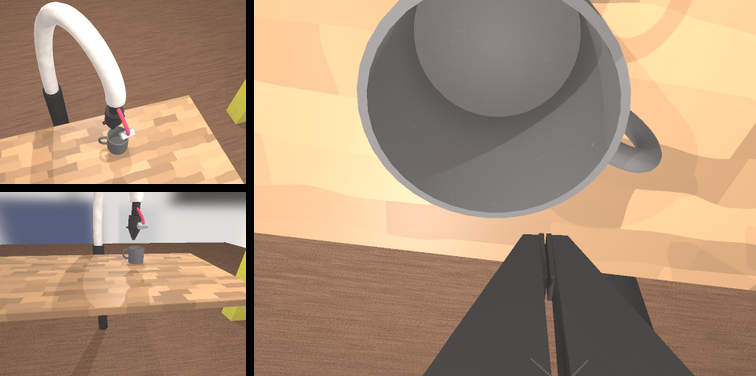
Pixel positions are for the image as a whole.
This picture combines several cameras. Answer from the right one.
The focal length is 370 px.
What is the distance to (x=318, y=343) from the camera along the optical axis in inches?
76.49

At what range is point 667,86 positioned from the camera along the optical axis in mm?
202

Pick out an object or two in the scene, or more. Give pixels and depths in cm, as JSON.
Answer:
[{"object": "mug", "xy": [499, 102], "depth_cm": 20.4}]

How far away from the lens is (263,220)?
264 millimetres

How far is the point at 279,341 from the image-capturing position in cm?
192.7

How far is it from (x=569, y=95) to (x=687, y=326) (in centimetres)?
202.6

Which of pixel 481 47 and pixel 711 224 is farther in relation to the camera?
pixel 711 224

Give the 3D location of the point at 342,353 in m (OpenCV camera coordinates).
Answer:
(-0.874, 0.891, 2.010)

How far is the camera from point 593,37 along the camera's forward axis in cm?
14.6

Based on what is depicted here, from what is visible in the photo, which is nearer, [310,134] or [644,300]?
[310,134]

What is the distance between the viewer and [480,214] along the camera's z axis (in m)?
0.148

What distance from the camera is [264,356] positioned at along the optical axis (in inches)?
79.62

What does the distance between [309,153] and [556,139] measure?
15.4cm

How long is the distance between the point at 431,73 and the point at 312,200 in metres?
0.128

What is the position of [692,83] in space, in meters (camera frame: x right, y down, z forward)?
(0.101, -0.056, 0.201)

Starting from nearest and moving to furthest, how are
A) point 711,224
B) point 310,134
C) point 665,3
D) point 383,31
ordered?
point 383,31, point 665,3, point 310,134, point 711,224

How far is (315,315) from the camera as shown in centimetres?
178.5

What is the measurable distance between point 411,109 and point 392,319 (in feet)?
6.039
